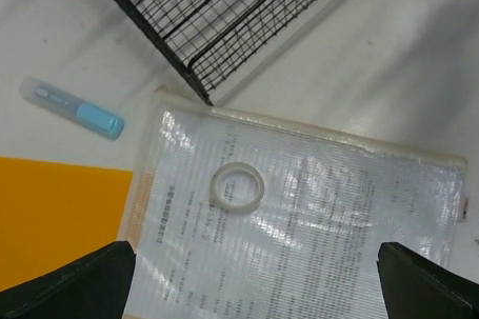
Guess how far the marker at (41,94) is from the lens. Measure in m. 0.427 m
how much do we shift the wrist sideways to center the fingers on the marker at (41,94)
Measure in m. 0.234 m left
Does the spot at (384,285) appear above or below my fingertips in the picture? below
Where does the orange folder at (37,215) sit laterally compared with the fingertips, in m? 0.238 m left
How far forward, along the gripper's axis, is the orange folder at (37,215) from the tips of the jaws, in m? 0.181 m
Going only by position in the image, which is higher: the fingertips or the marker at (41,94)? the marker at (41,94)
